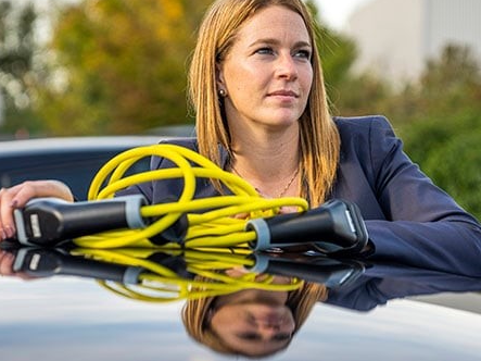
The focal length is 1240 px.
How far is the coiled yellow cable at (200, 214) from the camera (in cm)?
206.1
